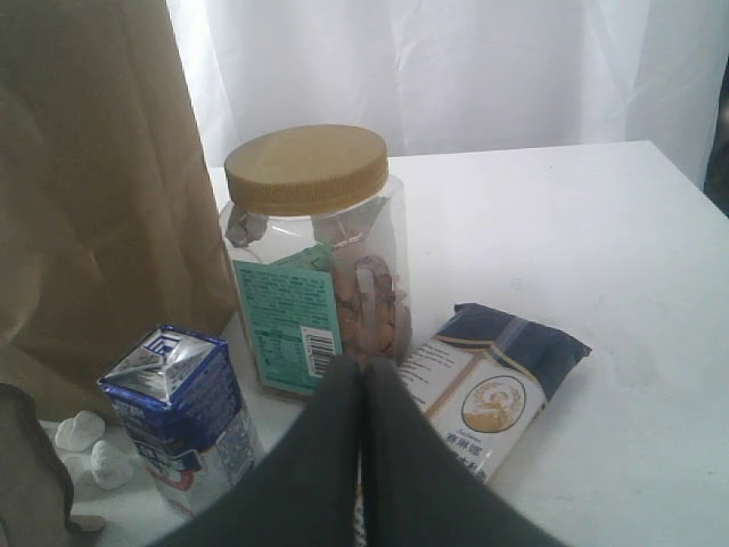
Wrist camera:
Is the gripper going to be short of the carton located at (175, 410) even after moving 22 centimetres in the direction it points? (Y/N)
N.
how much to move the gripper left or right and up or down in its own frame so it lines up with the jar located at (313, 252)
2.5 centimetres left / 4.2 centimetres down.
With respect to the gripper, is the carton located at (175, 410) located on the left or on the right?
Left.
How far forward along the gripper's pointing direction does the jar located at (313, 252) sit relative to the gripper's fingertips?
19.9 centimetres.
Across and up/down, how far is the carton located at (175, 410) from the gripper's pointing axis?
8.3 centimetres left / 8.5 centimetres down.
